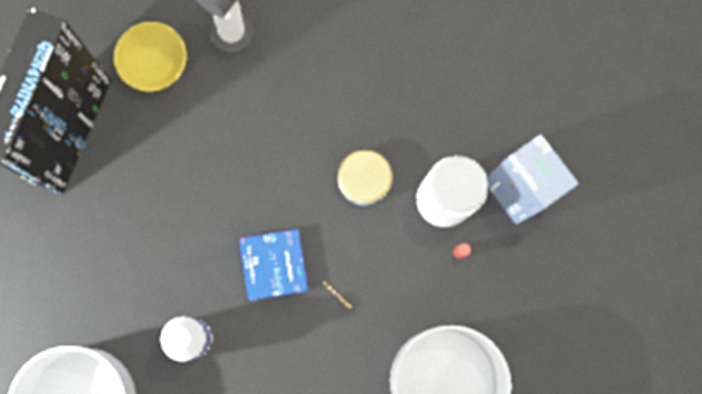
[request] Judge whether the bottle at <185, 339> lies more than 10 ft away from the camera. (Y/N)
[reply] N.
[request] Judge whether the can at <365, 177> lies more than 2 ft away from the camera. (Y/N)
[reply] Y.
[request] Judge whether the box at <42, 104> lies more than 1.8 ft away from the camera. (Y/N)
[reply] Y.
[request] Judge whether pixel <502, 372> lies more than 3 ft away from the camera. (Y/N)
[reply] Y.
